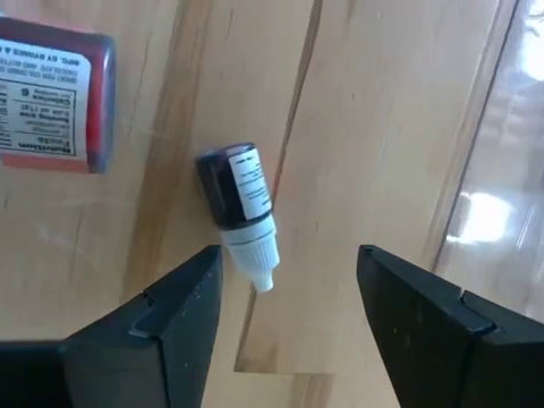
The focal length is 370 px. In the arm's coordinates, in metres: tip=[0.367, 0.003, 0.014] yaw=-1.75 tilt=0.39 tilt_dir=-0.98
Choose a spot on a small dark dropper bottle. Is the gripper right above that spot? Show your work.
Small dark dropper bottle: pixel (238, 212)
Spot straight below the gripper: (283, 255)
Offset right in the picture ≈ -0.016 m
Offset up in the picture ≈ 0.015 m
Picture right, in the arm's axes = (cos(yaw), sin(yaw)) = (cos(-1.75), sin(-1.75)) = (-0.178, -0.984)
Picture up, in the arm's axes = (-sin(yaw), cos(yaw)) = (0.984, -0.178)
Move = offset right × picture right + offset up × picture up = -0.016 × (-0.178, -0.984) + 0.015 × (0.984, -0.178) = (0.018, 0.013) m
New position = tip + move = (0.367, 0.003) + (0.018, 0.013) = (0.385, 0.016) m
Length of the move = √(0.018² + 0.013²) = 0.022 m
Lined up (within 0.02 m)? 0.022 ≥ 0.02, so no
